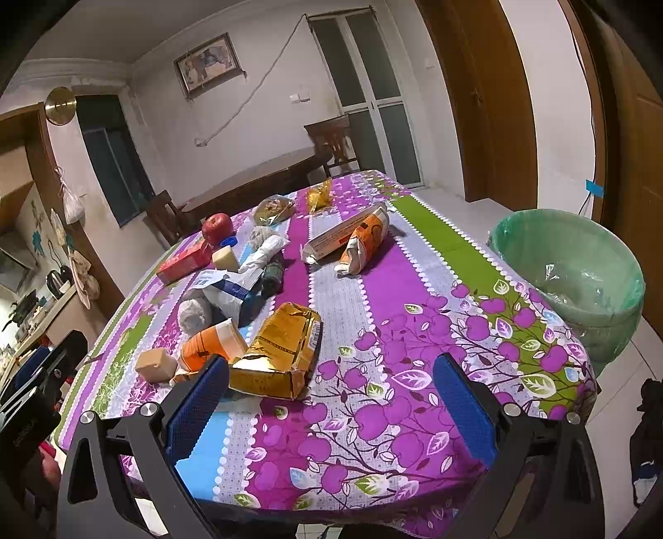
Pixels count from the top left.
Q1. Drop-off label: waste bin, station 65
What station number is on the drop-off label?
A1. 65

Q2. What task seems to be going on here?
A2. Clearing rubbish off a table

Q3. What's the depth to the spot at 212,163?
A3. 2173 mm

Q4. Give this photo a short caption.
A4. Gripper facing a cluttered table

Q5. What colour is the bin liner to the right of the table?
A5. Green

